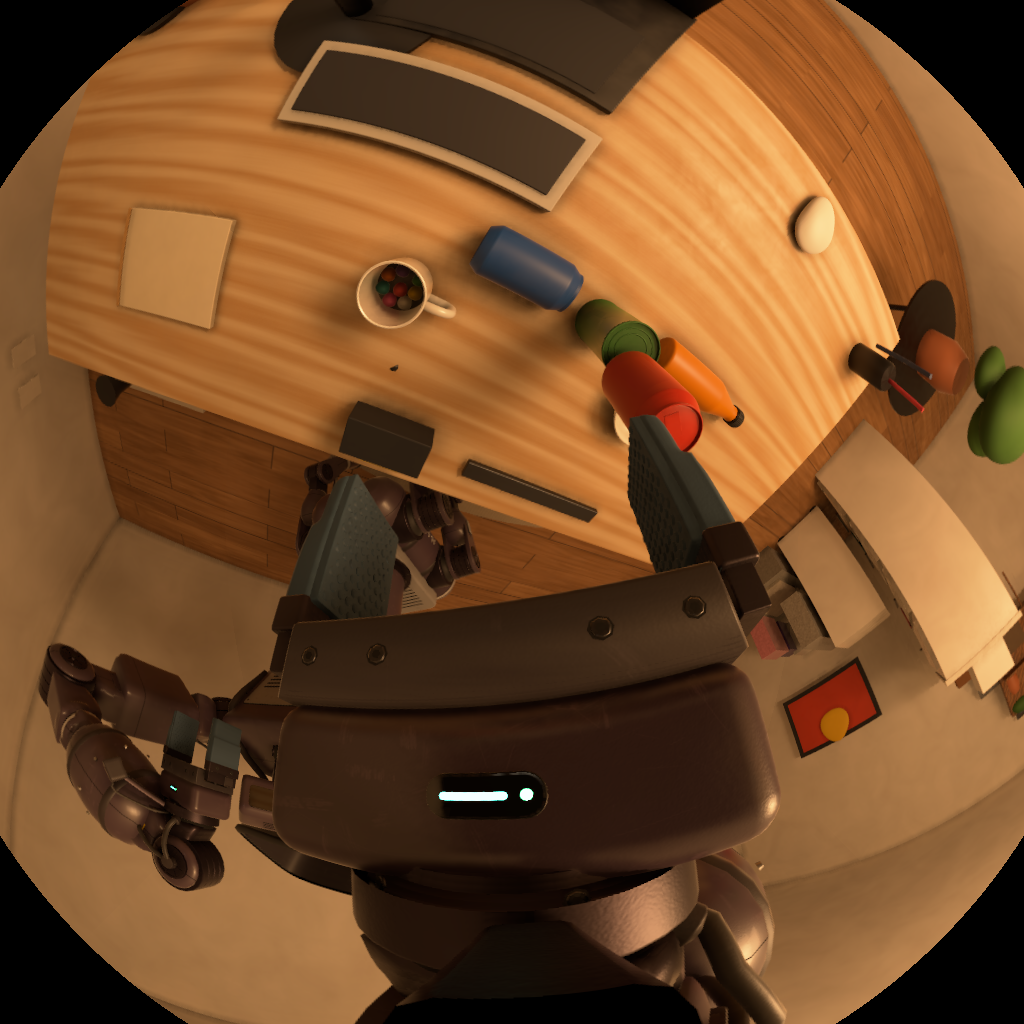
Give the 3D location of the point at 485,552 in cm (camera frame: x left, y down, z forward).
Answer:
(13.6, 20.8, 186.2)

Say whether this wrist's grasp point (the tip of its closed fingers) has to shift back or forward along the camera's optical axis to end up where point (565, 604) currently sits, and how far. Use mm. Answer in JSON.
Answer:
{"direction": "back", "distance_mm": 66}

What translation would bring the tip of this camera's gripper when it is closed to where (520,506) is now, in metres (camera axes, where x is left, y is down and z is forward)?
(-0.020, 0.000, 0.516)

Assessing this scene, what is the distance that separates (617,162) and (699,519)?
46.6 centimetres

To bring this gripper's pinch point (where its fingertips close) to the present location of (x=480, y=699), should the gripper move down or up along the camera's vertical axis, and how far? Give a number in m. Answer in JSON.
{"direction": "down", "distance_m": 0.042}

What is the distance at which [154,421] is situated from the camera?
107.6 cm

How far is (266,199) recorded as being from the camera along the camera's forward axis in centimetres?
25.4

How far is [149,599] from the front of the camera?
1.297 m

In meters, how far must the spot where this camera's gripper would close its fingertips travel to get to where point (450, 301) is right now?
0.373

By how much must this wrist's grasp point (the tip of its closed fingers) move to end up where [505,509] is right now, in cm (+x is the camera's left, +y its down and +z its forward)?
(0.7, 0.6, 51.8)

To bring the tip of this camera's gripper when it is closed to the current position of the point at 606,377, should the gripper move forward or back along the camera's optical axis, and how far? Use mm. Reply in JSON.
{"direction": "forward", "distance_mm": 208}

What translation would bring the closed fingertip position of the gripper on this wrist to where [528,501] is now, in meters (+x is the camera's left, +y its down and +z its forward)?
(-0.034, -0.008, 0.510)

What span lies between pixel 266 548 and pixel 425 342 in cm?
183.5

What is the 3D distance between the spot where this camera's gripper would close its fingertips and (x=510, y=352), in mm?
380

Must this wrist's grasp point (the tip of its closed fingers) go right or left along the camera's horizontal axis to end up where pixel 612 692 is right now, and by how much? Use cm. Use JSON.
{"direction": "right", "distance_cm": 2.1}

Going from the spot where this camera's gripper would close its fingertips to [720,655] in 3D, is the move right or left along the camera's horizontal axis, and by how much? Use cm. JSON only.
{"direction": "right", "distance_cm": 4.0}

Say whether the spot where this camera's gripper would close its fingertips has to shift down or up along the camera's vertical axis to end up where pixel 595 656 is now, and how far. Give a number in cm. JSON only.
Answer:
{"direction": "down", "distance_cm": 3.4}

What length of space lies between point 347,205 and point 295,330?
18.0cm

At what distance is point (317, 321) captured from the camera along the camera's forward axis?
1.267ft

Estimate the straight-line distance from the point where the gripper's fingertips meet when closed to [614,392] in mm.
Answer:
238
